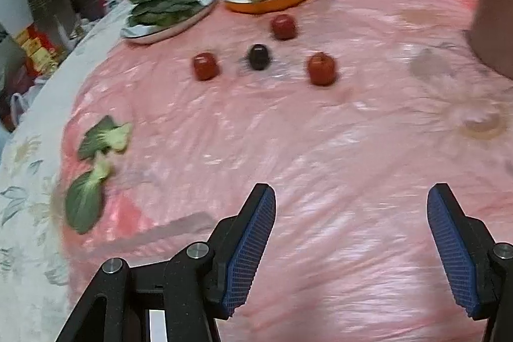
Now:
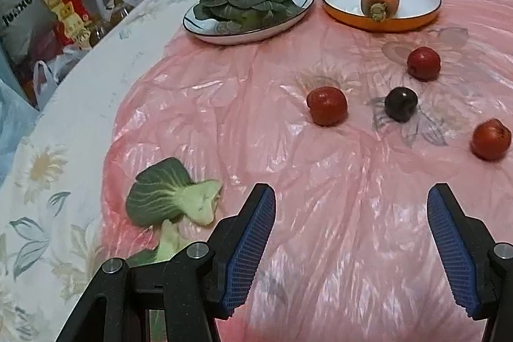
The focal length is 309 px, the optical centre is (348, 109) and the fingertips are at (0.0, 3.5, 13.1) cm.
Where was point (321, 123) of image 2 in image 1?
[200, 78]
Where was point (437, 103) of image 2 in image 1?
[289, 53]
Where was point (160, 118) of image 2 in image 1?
[101, 96]
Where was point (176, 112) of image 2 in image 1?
[111, 90]
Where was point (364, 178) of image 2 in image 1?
[218, 106]
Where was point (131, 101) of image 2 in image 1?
[83, 90]
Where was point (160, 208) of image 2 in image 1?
[95, 146]
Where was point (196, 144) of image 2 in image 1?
[121, 105]
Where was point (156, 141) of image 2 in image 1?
[97, 110]
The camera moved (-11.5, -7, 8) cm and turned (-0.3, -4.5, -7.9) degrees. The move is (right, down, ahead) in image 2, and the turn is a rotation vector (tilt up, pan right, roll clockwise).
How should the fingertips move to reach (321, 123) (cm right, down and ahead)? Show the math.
Match in image 1: (200, 78)
Lens distortion: too large to triangulate
Depth ≈ 25.4 cm
Right of the camera = (x − centre x) × depth ÷ focal length = (321 − 348) × 25.4 ÷ 309 = -2.2 cm
Down from the camera = (y − centre y) × depth ÷ focal length = (123 − 109) × 25.4 ÷ 309 = 1.2 cm
Offset = (right, down, depth) − fingertips = (-2.2, 1.2, 25.4) − (0.0, 3.5, 13.1) = (-2.2, -2.3, 12.3) cm
Between the fingers? no
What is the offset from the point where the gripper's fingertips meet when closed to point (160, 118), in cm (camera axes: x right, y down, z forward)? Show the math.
Match in image 1: (101, 96)
Lens distortion: too large to triangulate
Depth ≈ 24.9 cm
Right of the camera ≈ -17.5 cm
Down from the camera ≈ 0.8 cm
Offset = (right, down, depth) − fingertips = (-17.5, 0.8, 24.9) − (0.0, 3.5, 13.1) = (-17.5, -2.7, 11.8) cm
Between the fingers? no
